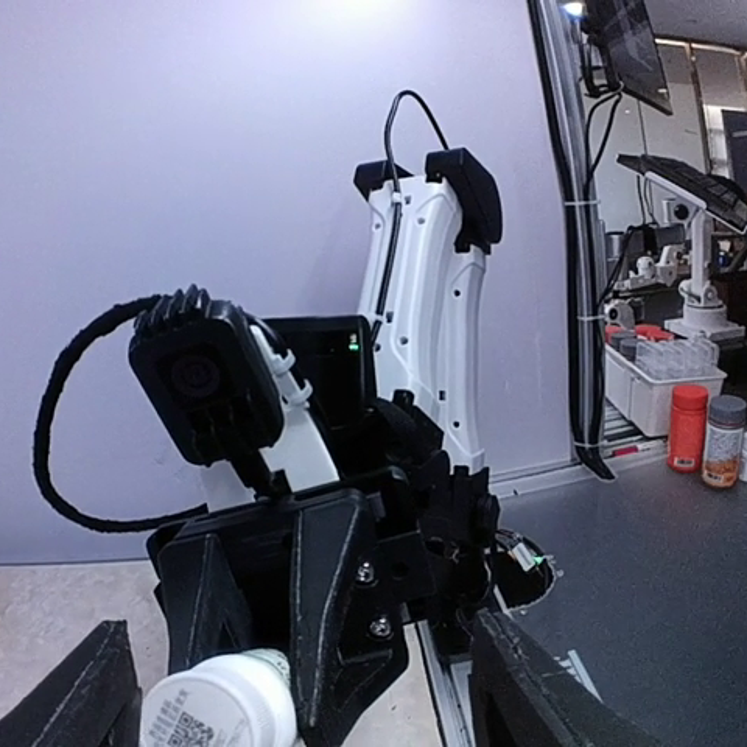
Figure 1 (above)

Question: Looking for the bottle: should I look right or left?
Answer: left

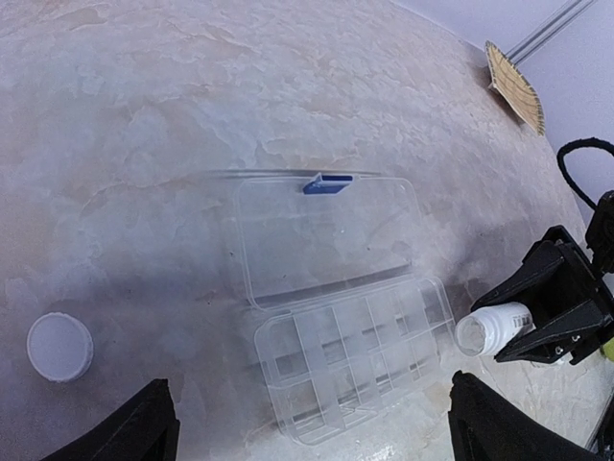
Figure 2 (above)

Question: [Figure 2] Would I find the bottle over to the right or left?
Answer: right

